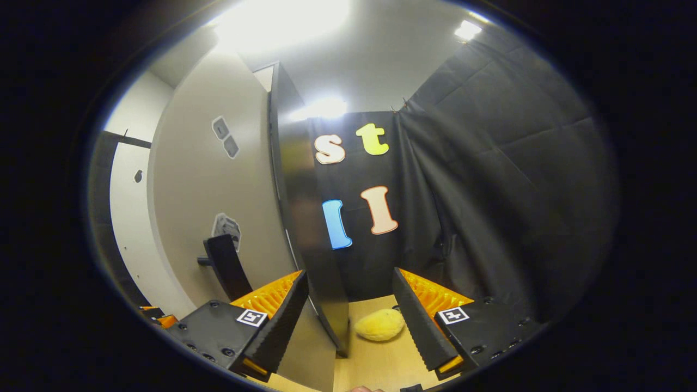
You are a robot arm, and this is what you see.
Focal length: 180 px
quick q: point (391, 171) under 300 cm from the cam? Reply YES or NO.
YES
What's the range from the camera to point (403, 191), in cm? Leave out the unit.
106.6
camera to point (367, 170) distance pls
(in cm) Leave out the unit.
104.7
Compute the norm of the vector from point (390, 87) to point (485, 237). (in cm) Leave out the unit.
141.7
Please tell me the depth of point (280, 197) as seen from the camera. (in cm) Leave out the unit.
30.2
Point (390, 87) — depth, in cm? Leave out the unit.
116.1
